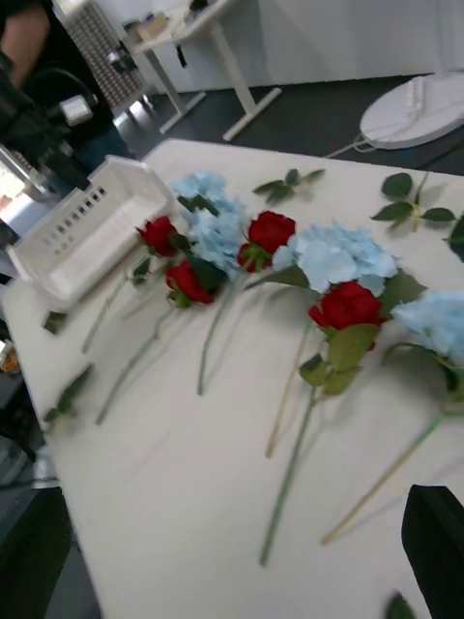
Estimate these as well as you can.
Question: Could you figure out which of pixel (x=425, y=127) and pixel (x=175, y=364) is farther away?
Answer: pixel (x=425, y=127)

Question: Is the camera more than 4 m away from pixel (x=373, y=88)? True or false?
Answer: false

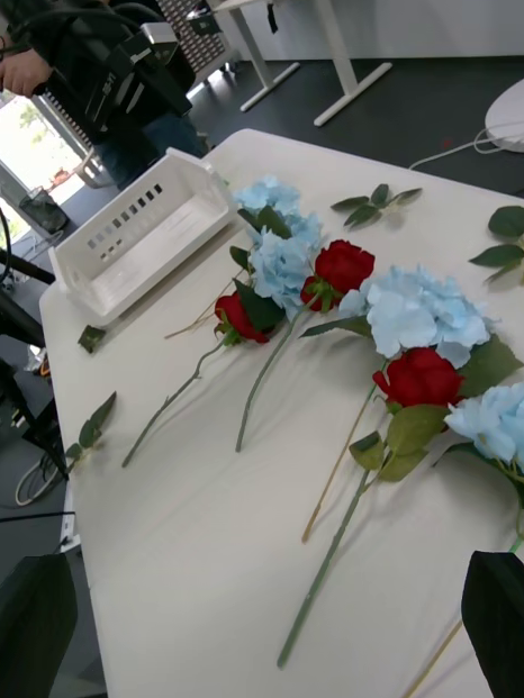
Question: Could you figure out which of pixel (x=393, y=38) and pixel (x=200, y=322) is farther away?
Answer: pixel (x=393, y=38)

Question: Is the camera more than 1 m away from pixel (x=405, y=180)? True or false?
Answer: false

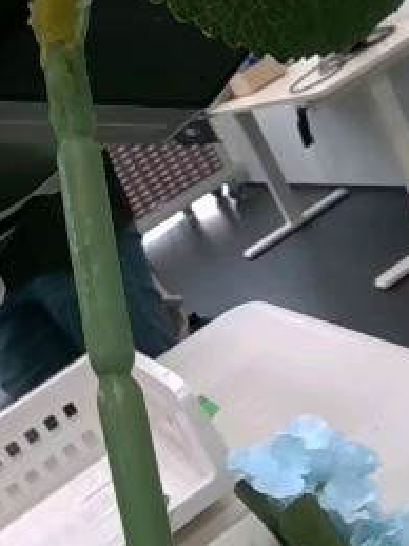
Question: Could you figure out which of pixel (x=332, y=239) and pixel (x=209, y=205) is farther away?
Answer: pixel (x=209, y=205)

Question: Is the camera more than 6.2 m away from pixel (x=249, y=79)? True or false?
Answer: false

